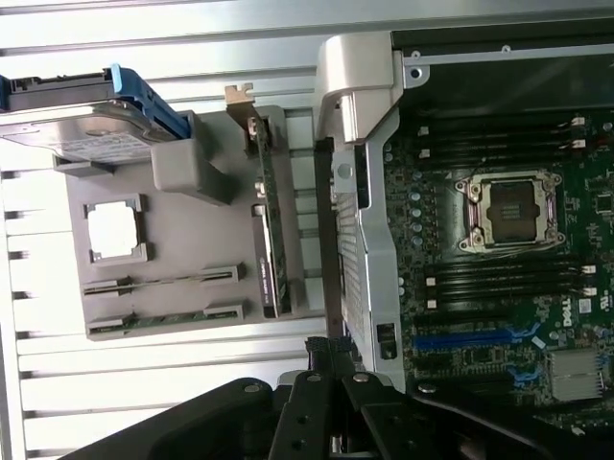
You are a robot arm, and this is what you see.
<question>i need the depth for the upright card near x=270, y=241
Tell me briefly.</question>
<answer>Looks like 29.1 cm.</answer>
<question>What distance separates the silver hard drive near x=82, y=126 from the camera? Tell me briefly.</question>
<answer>The silver hard drive near x=82, y=126 sits about 23.7 cm away.</answer>
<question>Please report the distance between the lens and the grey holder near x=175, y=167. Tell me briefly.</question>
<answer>The camera is 22.6 cm from the grey holder near x=175, y=167.</answer>
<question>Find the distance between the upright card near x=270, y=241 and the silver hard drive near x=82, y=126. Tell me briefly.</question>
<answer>About 14.6 cm apart.</answer>
